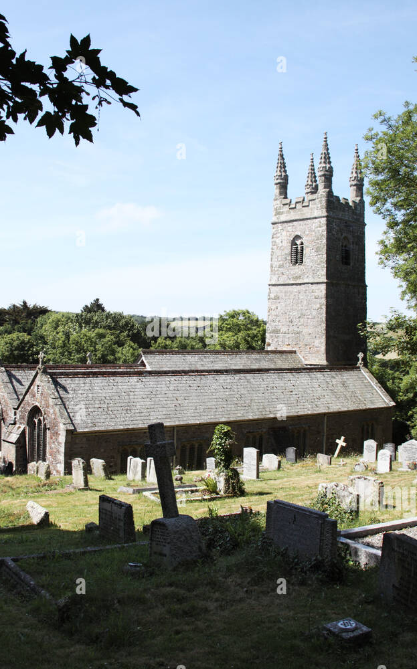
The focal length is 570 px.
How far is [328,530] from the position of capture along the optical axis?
9.79 metres

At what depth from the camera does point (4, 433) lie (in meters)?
26.1

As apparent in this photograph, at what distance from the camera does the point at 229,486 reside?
17.9m

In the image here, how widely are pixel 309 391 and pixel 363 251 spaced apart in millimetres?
14989

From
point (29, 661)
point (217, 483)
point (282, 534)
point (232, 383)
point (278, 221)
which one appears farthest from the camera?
point (278, 221)

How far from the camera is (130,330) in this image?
234 feet

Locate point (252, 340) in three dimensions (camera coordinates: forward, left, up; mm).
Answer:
(54083, -4071, -574)

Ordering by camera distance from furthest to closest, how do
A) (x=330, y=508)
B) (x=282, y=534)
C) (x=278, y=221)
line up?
(x=278, y=221)
(x=330, y=508)
(x=282, y=534)

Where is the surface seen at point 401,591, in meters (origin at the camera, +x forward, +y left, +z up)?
(8.43, -2.86, -3.80)

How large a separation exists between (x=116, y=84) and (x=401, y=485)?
1678cm

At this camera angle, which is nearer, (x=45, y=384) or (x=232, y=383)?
(x=45, y=384)

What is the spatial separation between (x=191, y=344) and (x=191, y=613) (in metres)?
60.1

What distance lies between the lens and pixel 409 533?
41.1 ft

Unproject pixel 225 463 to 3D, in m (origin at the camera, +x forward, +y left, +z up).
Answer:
(19.14, -0.56, -4.36)

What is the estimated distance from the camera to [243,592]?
885cm

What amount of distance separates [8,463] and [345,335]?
24.5 metres

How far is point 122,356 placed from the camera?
2307 inches

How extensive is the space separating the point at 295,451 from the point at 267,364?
1017cm

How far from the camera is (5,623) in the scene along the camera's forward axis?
759cm

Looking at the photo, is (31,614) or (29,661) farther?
(31,614)

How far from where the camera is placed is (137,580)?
930 centimetres

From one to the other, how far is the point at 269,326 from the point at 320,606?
3385 cm

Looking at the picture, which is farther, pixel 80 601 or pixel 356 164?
pixel 356 164
